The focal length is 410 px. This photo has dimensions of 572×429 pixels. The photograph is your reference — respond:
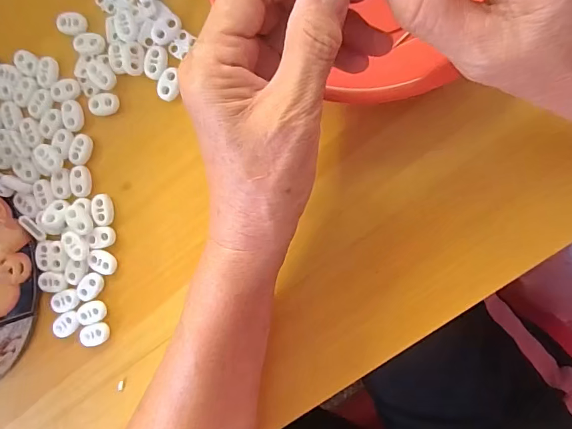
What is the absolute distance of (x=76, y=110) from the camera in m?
0.29

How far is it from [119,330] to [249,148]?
0.20m

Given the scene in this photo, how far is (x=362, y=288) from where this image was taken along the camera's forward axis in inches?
10.49

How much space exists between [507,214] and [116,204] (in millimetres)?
259

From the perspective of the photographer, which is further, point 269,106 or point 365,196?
point 365,196

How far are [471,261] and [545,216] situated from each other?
4.9cm

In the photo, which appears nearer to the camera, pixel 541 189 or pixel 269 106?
pixel 269 106

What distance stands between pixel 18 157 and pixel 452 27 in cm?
29.7

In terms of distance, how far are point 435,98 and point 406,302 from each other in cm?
12.9

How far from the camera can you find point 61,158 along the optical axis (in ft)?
0.95

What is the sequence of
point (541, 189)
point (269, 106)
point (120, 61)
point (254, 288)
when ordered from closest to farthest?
point (269, 106), point (254, 288), point (541, 189), point (120, 61)

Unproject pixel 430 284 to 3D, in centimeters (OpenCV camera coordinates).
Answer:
(9.0, 4.3, 25.8)

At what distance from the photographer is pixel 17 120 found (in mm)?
298

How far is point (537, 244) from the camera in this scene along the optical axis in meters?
0.24

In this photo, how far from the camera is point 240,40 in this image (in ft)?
0.55

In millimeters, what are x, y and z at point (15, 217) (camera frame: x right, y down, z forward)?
(-197, 2, 297)

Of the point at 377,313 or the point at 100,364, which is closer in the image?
the point at 377,313

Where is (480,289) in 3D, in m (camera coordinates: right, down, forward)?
(0.119, 0.045, 0.252)

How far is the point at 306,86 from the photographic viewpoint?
16.5cm

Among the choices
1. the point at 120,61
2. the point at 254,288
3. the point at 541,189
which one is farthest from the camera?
the point at 120,61

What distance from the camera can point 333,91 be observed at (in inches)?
9.21

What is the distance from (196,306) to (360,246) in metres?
0.11

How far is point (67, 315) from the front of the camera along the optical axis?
300 millimetres
